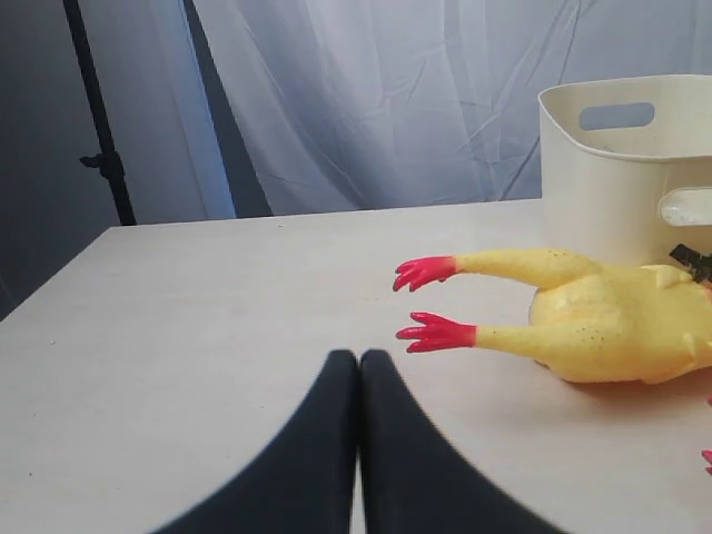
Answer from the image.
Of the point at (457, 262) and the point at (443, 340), the point at (443, 340) is lower.
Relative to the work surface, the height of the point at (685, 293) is 2.4 inches.
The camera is 11.1 inches above the work surface.
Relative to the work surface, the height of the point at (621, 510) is 0.0 inches.
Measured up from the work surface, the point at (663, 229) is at 3.7 inches.
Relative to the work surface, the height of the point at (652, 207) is 4.4 inches.
